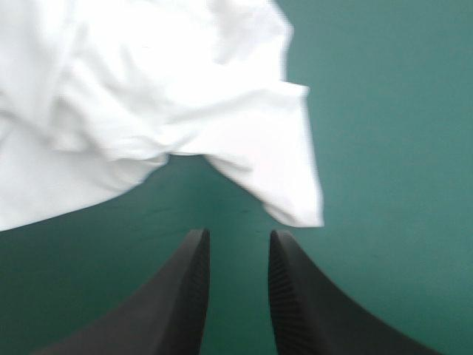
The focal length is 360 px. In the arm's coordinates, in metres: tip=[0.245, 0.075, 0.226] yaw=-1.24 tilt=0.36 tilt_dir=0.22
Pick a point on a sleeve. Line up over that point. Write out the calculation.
Sleeve: at (289, 171)
Spot straight below the gripper: (228, 202)
Error right in the picture: about 0.043 m
Error up in the picture: about 0.023 m
Picture right, in the arm's axes = (cos(yaw), sin(yaw)) = (cos(-1.24), sin(-1.24)) = (0.325, -0.946)
Picture up, in the arm's axes = (-sin(yaw), cos(yaw)) = (0.946, 0.325)
Move = error right * picture right + error up * picture up = 0.043 * (0.325, -0.946) + 0.023 * (0.946, 0.325) = (0.036, -0.033) m
Goal = tip + move = (0.245, 0.075) + (0.036, -0.033) = (0.281, 0.042) m
Distance to move = sqrt(0.036^2 + (-0.033)^2) = 0.049 m
Lined up already (within 0.02 m)? 0.049 >= 0.02, so no
